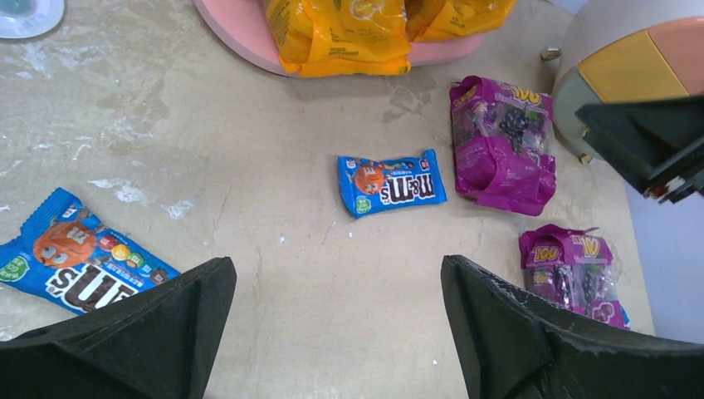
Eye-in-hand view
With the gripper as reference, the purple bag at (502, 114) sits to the right.
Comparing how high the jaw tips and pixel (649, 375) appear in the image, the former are higher.
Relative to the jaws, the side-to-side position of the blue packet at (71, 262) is 17 centimeters left.
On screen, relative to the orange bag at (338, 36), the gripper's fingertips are lower.
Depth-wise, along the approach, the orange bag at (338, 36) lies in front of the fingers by 21 centimeters.
